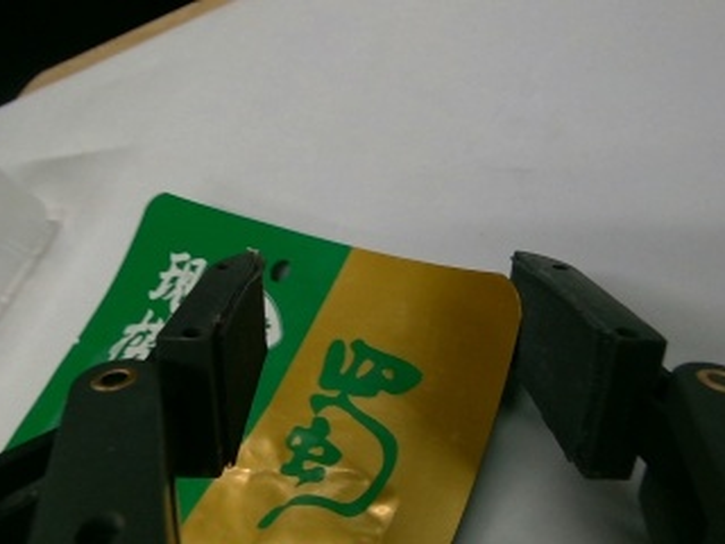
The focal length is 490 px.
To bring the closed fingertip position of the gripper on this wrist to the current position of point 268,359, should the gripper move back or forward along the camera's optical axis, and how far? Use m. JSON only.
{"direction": "forward", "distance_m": 0.026}

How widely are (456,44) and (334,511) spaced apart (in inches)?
6.48

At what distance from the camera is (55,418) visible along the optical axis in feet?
0.552

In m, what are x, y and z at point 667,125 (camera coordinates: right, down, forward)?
(0.078, -0.037, 0.128)

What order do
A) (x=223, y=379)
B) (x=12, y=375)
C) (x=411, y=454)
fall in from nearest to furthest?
(x=223, y=379) → (x=411, y=454) → (x=12, y=375)

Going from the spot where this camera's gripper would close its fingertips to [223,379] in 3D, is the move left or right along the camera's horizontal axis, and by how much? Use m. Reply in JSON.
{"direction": "left", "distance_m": 0.025}

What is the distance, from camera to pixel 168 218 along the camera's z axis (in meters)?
0.190

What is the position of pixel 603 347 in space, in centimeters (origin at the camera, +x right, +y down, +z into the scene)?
(3.3, 1.1, 7.0)

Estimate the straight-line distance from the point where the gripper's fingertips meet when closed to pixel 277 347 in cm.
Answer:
4.1

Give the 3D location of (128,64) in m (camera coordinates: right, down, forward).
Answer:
(-0.181, -0.160, 0.370)

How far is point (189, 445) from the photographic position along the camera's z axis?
0.074 meters

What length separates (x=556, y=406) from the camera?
0.081 m

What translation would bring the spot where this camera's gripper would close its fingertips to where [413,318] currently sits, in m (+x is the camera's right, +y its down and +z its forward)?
(0.008, 0.005, 0.009)

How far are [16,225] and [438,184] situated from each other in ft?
0.760

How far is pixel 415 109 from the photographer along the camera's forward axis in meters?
0.178

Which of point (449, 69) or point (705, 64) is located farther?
point (449, 69)

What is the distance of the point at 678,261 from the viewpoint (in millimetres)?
110

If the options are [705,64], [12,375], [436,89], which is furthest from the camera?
[12,375]

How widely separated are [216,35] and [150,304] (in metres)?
0.213

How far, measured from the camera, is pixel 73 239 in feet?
0.843

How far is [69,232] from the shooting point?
263 millimetres

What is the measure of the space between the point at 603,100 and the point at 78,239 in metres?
0.248

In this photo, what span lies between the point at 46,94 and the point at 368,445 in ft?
1.630

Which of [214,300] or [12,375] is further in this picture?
[12,375]

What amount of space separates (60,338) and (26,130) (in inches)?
12.04

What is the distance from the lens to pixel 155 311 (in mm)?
174
